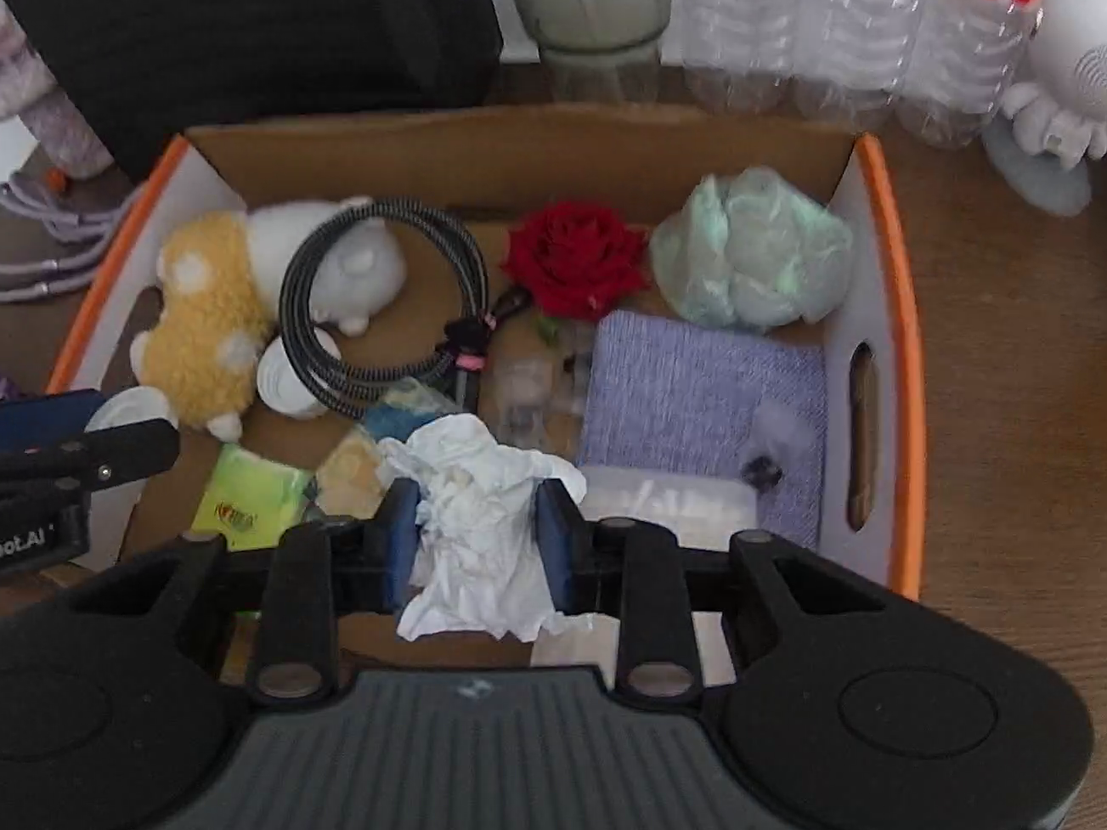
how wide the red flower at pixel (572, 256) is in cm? approximately 5.0 centimetres
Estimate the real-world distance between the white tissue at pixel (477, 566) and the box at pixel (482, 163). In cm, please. approximately 18.6 centimetres
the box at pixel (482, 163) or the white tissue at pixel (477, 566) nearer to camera the white tissue
